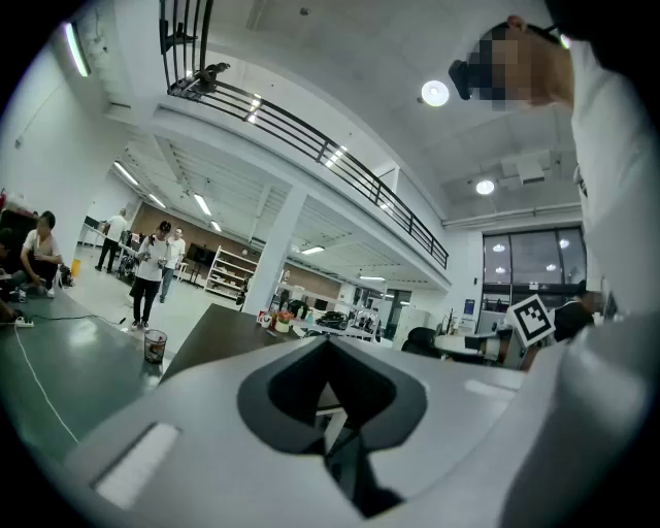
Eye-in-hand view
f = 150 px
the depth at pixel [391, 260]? 3.929 m
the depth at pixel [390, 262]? 4.098 m
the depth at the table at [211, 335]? 0.696 m
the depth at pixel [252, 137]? 1.385 m
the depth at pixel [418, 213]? 3.894 m
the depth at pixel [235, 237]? 5.096 m
